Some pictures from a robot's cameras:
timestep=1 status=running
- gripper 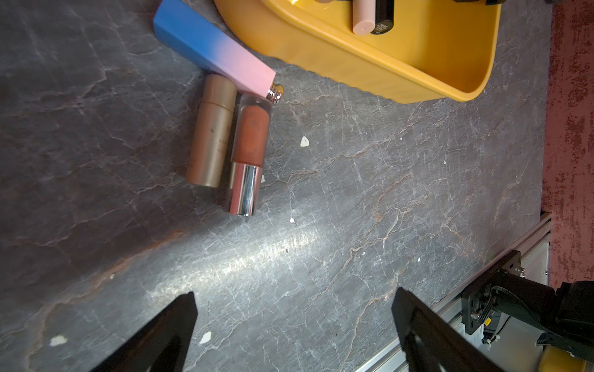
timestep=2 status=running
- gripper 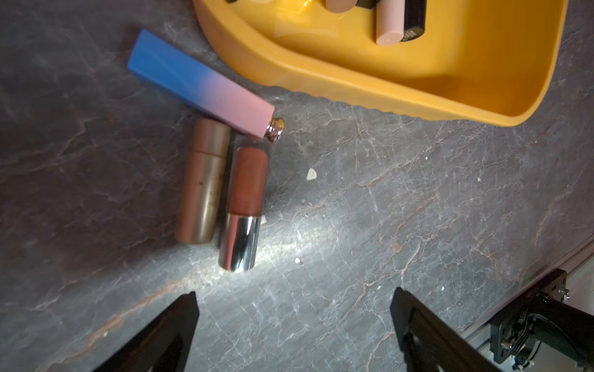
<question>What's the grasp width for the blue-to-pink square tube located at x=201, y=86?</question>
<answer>0.8 inches</answer>
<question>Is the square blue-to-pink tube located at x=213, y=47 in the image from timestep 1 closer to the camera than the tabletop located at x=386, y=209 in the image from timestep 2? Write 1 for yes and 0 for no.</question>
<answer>1</answer>
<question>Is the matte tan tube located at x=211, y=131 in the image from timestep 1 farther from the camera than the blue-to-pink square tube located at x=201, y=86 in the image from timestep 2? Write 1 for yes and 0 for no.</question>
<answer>1</answer>
